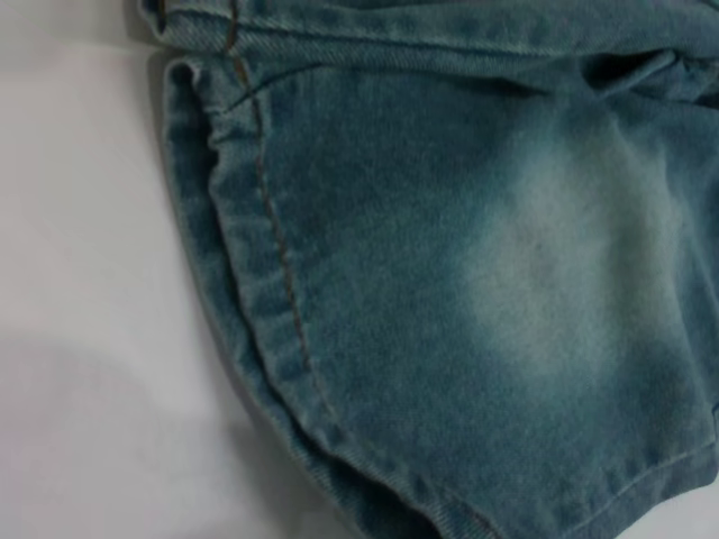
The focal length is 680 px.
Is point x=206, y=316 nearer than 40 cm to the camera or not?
Yep.
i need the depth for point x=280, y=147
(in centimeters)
Approximately 18.7 cm.
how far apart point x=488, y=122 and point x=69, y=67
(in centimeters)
Approximately 14.5 cm.
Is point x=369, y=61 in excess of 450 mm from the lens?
Nope.
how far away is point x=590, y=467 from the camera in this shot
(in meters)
Approximately 0.270 m.
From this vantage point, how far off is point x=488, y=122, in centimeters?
Approximately 24.7 cm.
